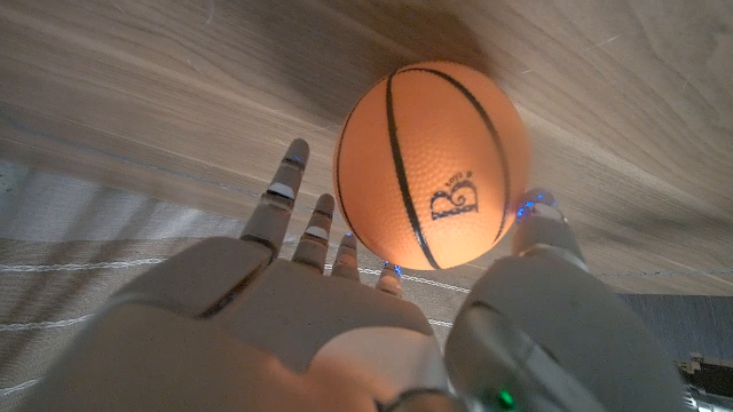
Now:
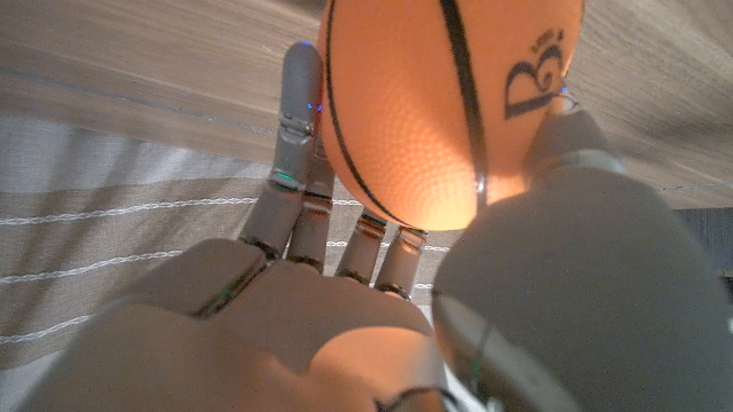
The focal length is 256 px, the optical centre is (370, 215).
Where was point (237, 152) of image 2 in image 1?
[244, 215]
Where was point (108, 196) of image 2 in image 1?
[115, 249]
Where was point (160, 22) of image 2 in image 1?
[199, 119]
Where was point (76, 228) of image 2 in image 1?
[77, 278]
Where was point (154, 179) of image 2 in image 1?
[162, 235]
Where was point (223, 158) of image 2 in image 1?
[230, 219]
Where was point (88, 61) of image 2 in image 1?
[134, 139]
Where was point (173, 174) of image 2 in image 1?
[181, 231]
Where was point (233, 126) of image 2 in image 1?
[243, 194]
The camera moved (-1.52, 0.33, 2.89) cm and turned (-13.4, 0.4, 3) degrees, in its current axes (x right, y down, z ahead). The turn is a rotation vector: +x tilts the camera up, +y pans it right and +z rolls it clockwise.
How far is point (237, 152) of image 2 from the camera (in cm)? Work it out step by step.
In image 1: (244, 215)
Lens distortion: small
With the camera's turn undone = (244, 215) rotated by (13.4, -0.4, -3) degrees = (237, 161)
Shift in y = 161 − 152 = 9 px, too small to triangulate
Depth by eye ≈ 56.6 cm
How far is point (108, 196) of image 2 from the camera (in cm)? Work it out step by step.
In image 1: (115, 249)
Lens distortion: small
With the camera's turn undone = (115, 249) rotated by (13.4, -0.4, -3) degrees = (114, 202)
Shift in x = 114 − 108 = 6 px, too small to triangulate
Depth by eye ≈ 54.5 cm
